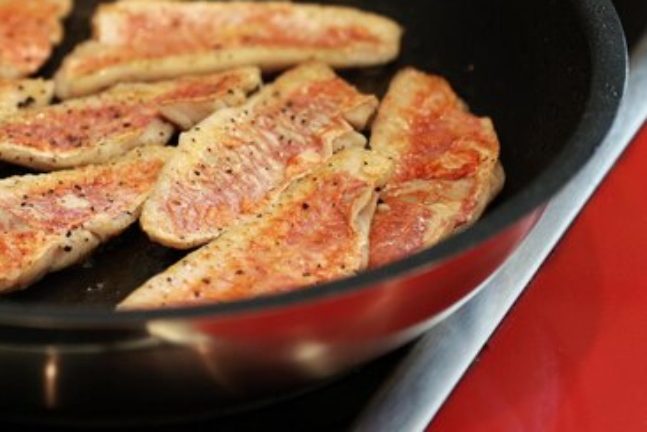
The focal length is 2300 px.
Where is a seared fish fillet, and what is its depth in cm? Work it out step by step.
Location: (218, 39)
Opposite edges: (66, 57), (398, 29)
Size in pixels = √((398 - 66)² + (57 - 29)²) = 333 px
Physical size ≈ 9.8 cm
Depth = focal length × physical size / size in pixels = 2300 × 9.8 / 333 = 67.7 cm
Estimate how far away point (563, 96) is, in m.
0.607
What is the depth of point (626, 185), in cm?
63.9
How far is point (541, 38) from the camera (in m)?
0.629
